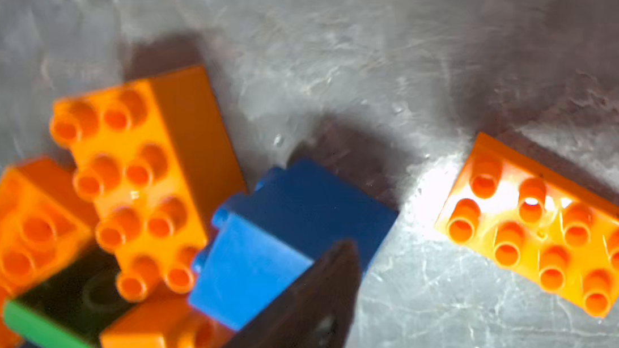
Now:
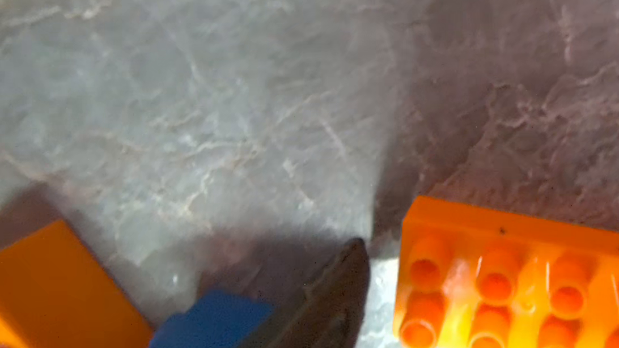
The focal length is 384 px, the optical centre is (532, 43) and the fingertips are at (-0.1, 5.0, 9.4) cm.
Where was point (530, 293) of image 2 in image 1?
[547, 225]
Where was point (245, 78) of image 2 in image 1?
[394, 6]
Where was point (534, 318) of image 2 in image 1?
[542, 245]
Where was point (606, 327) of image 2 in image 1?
[588, 266]
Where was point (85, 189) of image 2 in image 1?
[231, 48]
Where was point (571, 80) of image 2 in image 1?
out of view
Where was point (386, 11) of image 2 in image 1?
out of view
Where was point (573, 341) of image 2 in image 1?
[565, 268]
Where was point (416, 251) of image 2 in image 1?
[478, 170]
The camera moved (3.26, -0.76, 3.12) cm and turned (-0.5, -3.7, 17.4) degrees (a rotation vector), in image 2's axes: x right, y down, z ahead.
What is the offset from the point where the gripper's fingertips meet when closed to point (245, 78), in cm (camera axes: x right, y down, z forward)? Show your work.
Match in image 1: (394, 6)
Lens distortion: small
Without the rotation = (394, 6) rotated by (0.5, 3.7, -17.4) degrees = (416, 42)
Shift in x = 416 - 245 = 171 px
Pixels from centre = 416 - 532 = -116 px
Depth = (focal length * move right - pixels from centre * move ahead) / shift = (384 * 3.26 - (-116) * 3.12) / 171 = (1251.84 - (-361.92)) / 171 = 1613.76 / 171 = 9.4 cm
Right of the camera = (x - centre x) * depth / focal length = (245 - 532) * 9.4 / 384 = -7.0 cm
Down from the camera = (y - centre y) * depth / focal length = (78 - 43) * 9.4 / 384 = 0.9 cm
Offset = (right, down, depth) - fingertips = (-7.0, 0.9, 9.4) - (-0.1, 5.0, 9.4) = (-6.9, -4.1, 0.0) cm
Between the fingers? no
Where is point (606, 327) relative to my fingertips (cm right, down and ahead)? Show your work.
Match in image 1: (588, 266)
Lens distortion: small
Without the rotation = (588, 266) rotated by (0.5, 3.7, -17.4) degrees = (678, 234)
Shift in y = 234 - 327 = -93 px
Pixels from centre = 234 - 43 = 191 px
Depth = (focal length * move down - pixels from centre * move ahead) / shift = (384 * (-0.76) - 191 * 3.12) / (-93) = (-291.84 - 595.92) / (-93) = -887.76 / (-93) = 9.5 cm
Right of the camera ≈ 1.8 cm
Down from the camera ≈ 6.6 cm
Offset = (right, down, depth) - fingertips = (1.8, 6.6, 9.5) - (-0.1, 5.0, 9.4) = (1.9, 1.6, 0.1) cm
Between the fingers? maybe
